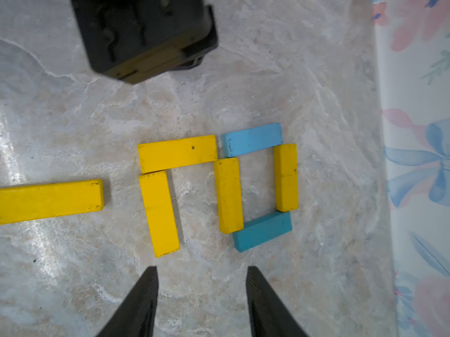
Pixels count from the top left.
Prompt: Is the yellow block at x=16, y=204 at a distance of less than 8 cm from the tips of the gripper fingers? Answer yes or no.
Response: no

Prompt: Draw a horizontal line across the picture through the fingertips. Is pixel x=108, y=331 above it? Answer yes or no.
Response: No.

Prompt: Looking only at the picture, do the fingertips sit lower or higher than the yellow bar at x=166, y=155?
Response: The fingertips are lower in the picture.

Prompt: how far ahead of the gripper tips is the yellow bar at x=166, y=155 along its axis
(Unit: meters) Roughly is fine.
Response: Counting only the direction the gripper points, the yellow bar at x=166, y=155 is ahead of the jaw tips by 0.14 m.

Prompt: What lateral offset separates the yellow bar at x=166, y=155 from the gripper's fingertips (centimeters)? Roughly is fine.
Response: To be in line with the yellow bar at x=166, y=155, the fingertips should slide 5 cm left.

